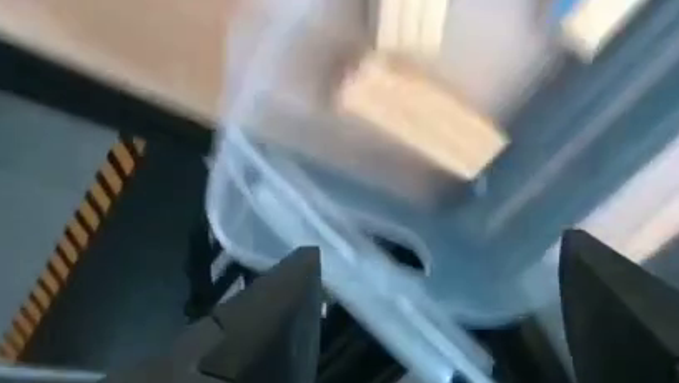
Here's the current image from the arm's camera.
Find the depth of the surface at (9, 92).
Roughly 18.8 cm.
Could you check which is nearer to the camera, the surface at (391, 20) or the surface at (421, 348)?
The surface at (391, 20) is closer.
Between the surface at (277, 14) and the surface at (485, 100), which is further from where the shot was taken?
The surface at (485, 100) is further away.
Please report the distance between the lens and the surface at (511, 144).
It's 25.7 cm away.
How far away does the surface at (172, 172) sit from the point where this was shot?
The surface at (172, 172) sits about 23.3 cm away.
